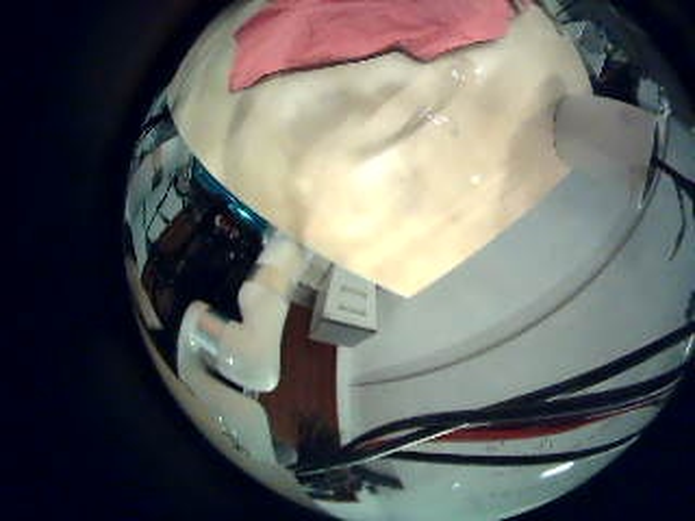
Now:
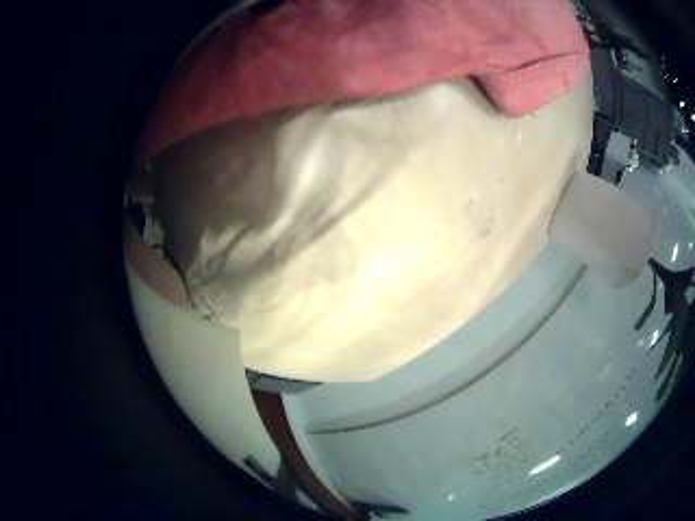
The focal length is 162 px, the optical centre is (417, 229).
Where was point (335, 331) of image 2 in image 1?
[369, 199]
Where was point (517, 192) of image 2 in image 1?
[474, 105]
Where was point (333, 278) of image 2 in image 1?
[366, 155]
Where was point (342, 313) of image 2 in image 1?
[372, 182]
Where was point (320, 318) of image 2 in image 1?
[360, 184]
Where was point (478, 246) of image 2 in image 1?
[454, 144]
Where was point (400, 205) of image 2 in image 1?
[390, 116]
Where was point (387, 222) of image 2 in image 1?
[386, 125]
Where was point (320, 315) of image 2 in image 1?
[360, 182]
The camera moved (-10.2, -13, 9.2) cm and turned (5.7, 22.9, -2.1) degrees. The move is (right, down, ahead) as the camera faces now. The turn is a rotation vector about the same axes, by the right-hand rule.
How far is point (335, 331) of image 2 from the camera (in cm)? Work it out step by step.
In image 1: (369, 199)
Lens distortion: too large to triangulate
Depth by eye ~ 13.2 cm
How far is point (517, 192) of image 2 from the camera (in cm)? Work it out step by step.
In image 1: (474, 105)
Lens distortion: too large to triangulate
Depth by eye ~ 15.3 cm
